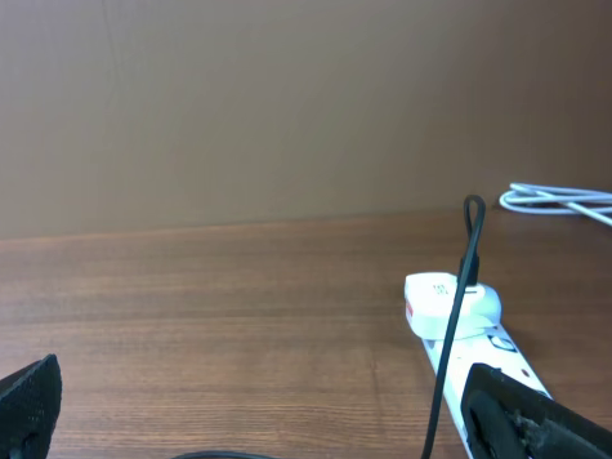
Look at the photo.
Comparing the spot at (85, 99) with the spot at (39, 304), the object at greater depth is the spot at (85, 99).
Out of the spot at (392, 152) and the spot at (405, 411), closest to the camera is the spot at (405, 411).
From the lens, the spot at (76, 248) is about 0.576m away.
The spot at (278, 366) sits 0.357m from the camera.
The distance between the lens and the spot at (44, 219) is 0.609m.
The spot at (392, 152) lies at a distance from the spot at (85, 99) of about 0.424m.
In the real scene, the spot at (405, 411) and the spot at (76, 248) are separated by 0.495m, point to point.
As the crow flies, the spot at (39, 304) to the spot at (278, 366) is 0.300m.
